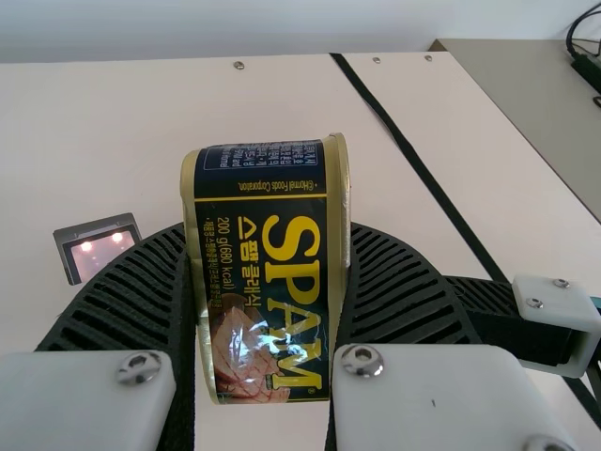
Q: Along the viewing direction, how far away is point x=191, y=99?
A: 16.4 in
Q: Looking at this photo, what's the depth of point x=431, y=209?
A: 18.2 in
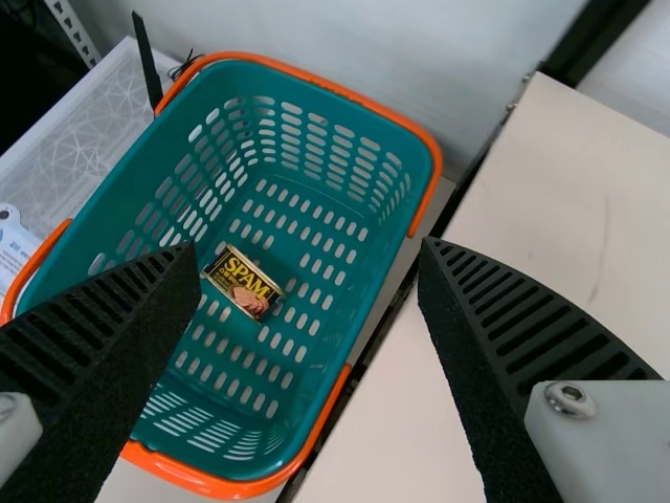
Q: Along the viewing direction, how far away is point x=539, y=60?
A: 17.0 in
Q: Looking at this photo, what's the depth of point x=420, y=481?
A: 10.7 in
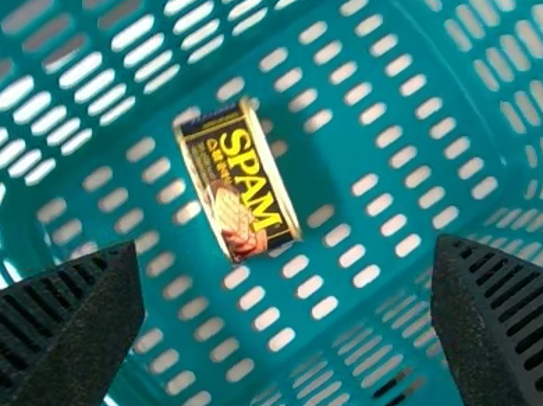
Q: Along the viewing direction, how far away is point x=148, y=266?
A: 15.1 in
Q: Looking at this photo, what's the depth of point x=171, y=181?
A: 15.4 in
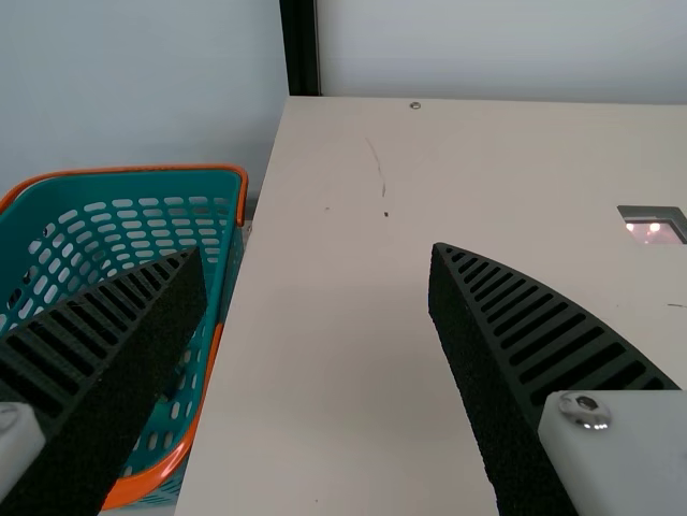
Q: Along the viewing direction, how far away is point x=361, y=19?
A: 20.5 in
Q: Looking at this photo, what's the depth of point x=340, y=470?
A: 10.1 in
